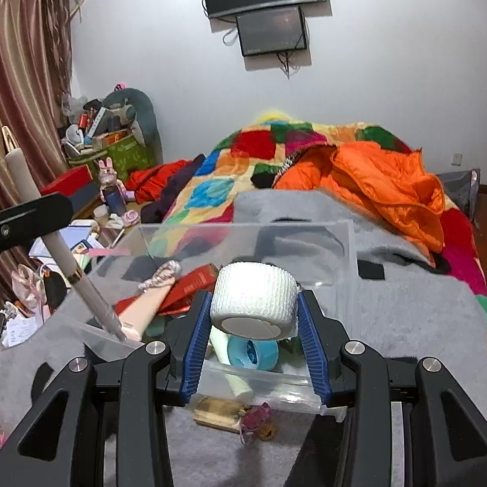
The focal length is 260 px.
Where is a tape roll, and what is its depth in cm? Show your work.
Position in the image: (255, 297)
Endpoints: (212, 299), (295, 302)
Span in the image = sqrt((295 - 212)^2 + (302 - 299)^2) = 83 px
True span ≈ 3.6 cm
Depth = focal length * true span / span in the image = 260 * 3.6 / 83 = 11.3 cm
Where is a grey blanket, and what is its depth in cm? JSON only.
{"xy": [417, 312], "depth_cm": 21.4}
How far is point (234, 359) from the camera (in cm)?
19.8
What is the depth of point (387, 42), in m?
1.12
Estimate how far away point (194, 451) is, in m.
0.14
